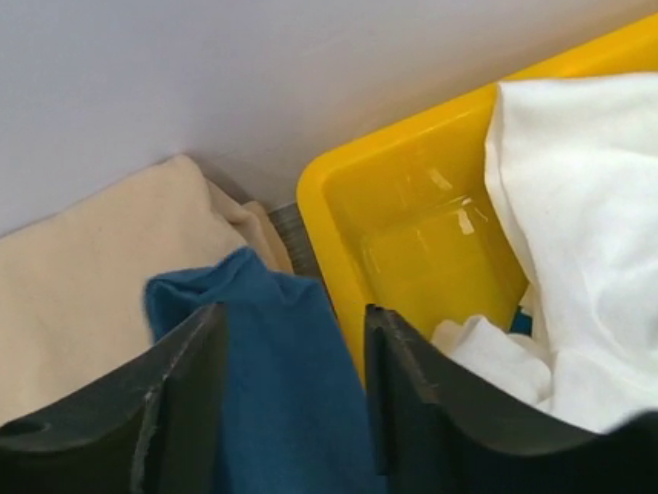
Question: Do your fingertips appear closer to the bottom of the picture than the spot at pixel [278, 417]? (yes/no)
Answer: no

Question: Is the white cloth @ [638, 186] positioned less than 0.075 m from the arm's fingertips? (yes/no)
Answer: no

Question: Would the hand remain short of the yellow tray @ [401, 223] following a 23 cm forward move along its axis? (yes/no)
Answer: no

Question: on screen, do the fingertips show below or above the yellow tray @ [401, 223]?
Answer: below

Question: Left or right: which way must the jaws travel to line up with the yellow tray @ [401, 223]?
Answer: right

